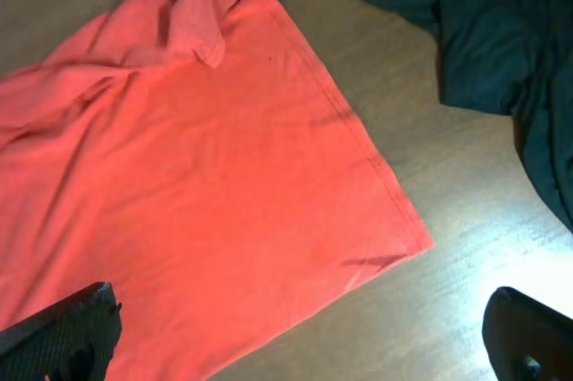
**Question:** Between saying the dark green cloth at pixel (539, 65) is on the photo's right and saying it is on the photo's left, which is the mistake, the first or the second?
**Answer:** the second

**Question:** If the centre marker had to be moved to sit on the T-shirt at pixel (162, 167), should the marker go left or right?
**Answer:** left

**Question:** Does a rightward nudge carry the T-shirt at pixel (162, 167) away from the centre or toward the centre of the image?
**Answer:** toward the centre

